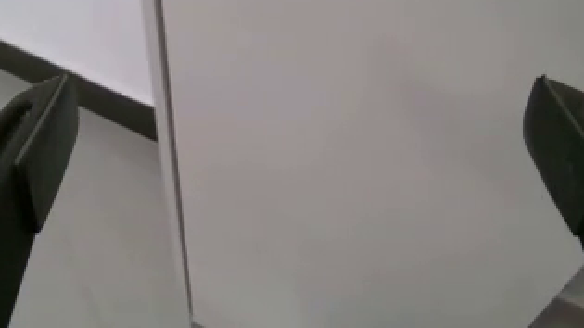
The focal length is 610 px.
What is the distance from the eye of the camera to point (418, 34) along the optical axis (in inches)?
11.10

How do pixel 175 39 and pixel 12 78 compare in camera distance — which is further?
pixel 12 78

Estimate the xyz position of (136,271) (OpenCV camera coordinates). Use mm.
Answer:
(-223, 152, 855)

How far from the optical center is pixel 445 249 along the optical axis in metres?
0.387

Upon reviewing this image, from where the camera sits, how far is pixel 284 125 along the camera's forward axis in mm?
367

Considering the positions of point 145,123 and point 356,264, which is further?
point 145,123

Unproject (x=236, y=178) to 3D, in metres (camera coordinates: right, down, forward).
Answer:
(-0.041, 0.010, 0.430)

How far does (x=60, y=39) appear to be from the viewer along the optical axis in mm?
914

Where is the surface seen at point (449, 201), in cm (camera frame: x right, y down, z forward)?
(8.9, 2.1, 35.5)

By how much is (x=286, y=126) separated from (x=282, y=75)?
4.0cm

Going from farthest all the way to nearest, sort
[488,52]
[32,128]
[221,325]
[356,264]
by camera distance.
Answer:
[221,325]
[356,264]
[488,52]
[32,128]

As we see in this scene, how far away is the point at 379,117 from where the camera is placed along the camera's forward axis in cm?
33.1

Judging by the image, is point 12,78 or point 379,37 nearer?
point 379,37

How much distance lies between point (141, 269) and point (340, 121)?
59.3cm

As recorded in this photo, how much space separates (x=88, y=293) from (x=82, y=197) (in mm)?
157

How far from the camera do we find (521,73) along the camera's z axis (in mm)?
275

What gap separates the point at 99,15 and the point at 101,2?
0.026m

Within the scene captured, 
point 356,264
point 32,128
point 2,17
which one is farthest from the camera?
point 2,17

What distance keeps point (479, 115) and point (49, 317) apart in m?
0.696

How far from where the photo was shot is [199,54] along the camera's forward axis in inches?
13.90

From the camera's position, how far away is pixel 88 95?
3.172 feet

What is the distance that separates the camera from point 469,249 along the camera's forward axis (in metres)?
0.378
